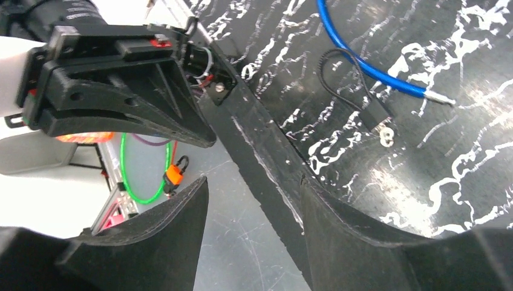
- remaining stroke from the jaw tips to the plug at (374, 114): 16.5 centimetres
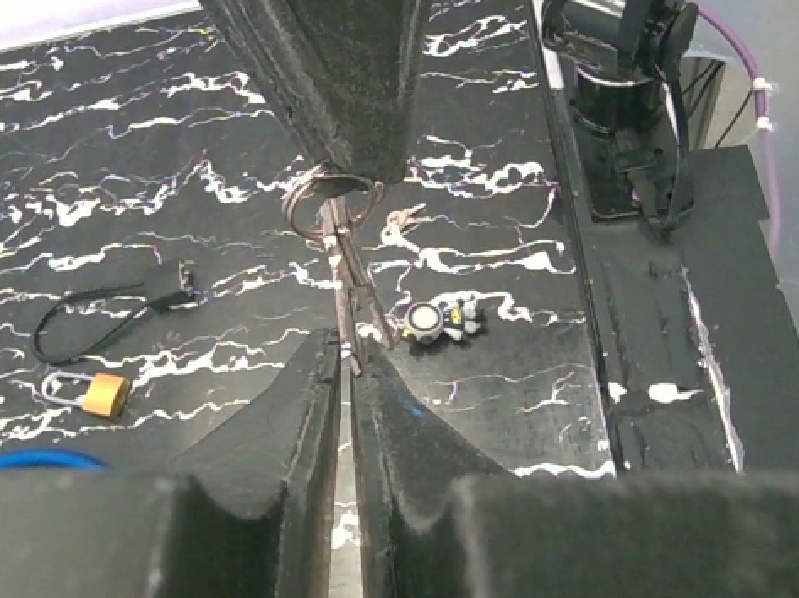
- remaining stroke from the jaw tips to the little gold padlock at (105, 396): 18.2 centimetres
